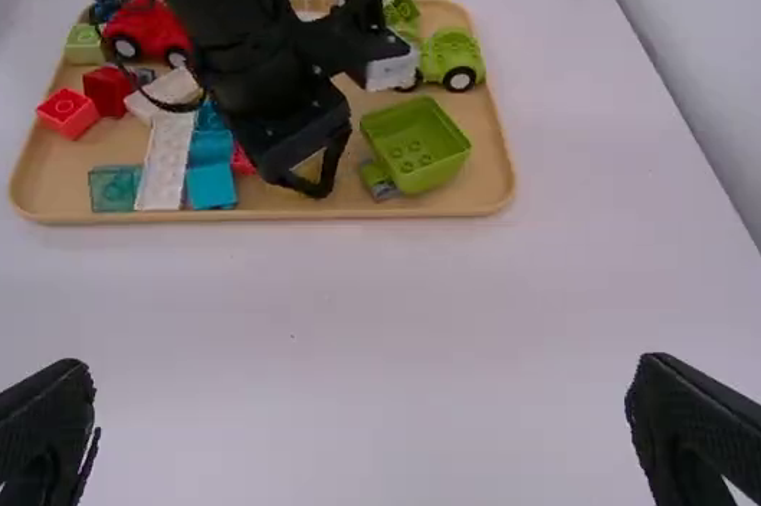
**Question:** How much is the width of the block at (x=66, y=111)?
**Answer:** It's about 3.7cm across.

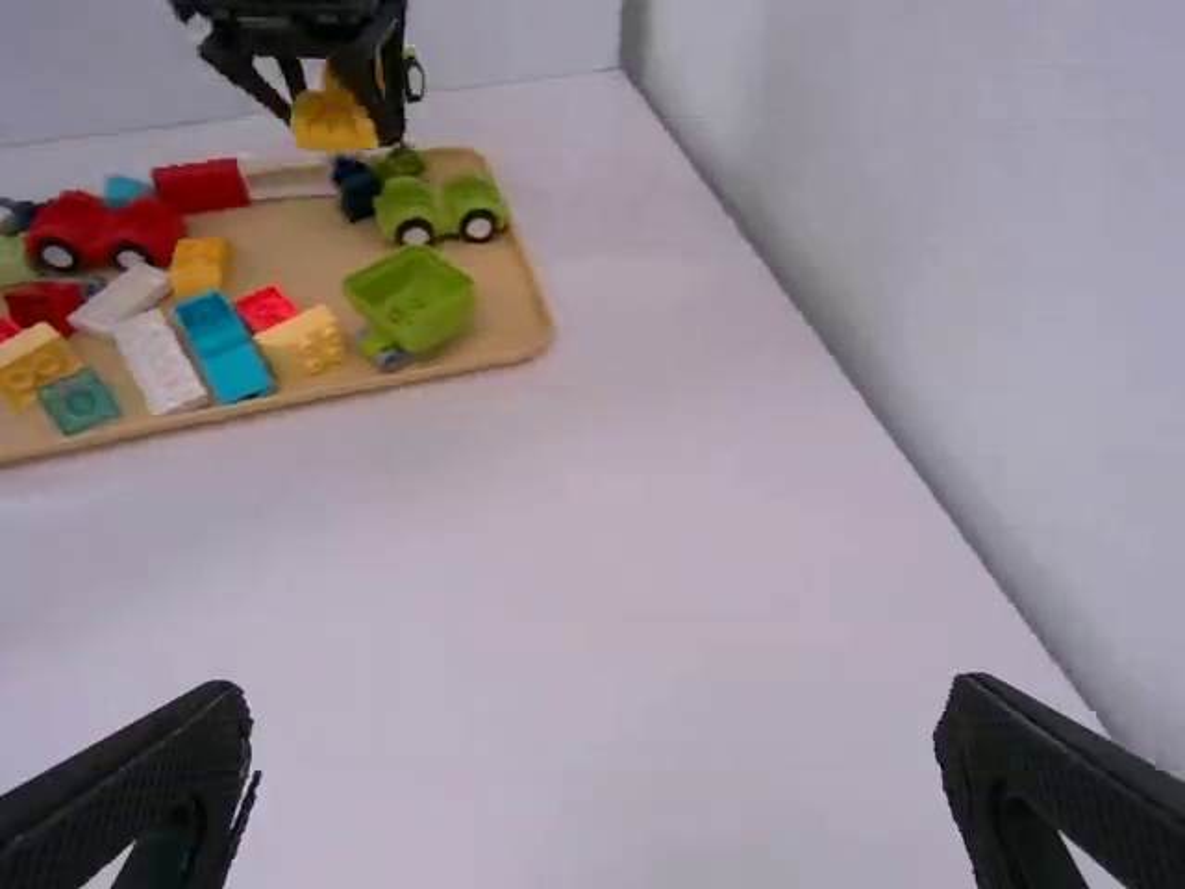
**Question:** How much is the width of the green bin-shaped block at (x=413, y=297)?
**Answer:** It's about 6.9cm across.

